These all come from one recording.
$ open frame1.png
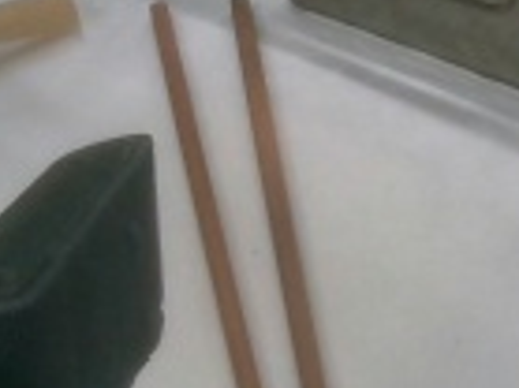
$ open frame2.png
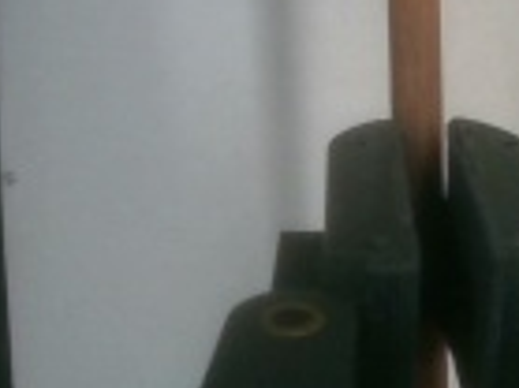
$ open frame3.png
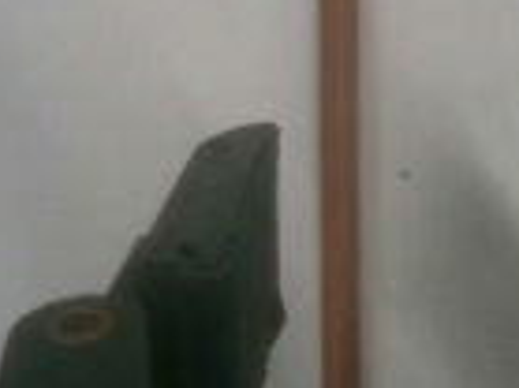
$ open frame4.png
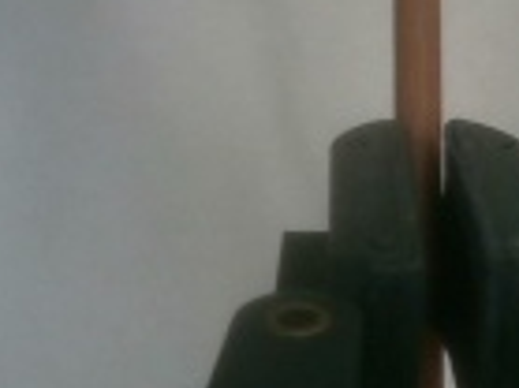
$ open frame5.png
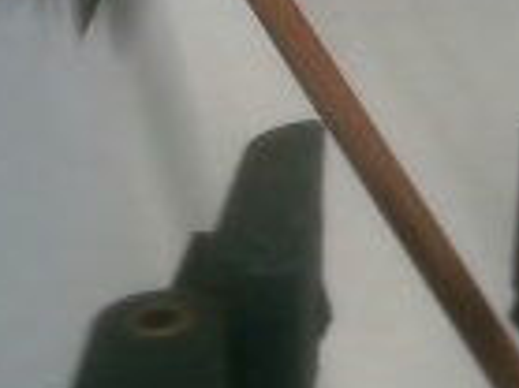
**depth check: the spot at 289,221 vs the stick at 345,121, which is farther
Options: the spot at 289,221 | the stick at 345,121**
the stick at 345,121

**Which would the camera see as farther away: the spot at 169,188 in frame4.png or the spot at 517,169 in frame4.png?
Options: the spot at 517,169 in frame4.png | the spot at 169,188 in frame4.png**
the spot at 169,188 in frame4.png

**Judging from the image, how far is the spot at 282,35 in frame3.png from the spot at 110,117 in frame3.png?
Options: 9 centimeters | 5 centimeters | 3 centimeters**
3 centimeters

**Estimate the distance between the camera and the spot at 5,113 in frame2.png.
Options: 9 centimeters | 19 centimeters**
19 centimeters

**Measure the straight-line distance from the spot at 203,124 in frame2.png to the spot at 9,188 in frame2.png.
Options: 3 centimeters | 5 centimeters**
5 centimeters

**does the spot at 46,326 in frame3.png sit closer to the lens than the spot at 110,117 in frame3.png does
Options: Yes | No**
Yes

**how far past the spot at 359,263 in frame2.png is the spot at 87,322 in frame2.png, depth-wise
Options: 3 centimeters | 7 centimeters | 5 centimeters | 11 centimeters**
11 centimeters

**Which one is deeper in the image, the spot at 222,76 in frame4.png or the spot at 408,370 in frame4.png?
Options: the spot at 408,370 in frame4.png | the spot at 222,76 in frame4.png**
the spot at 222,76 in frame4.png

